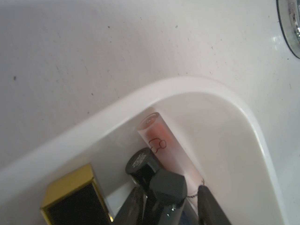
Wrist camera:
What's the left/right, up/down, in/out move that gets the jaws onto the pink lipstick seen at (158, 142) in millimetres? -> Left 3 millimeters, up 20 millimeters and forward 17 millimeters
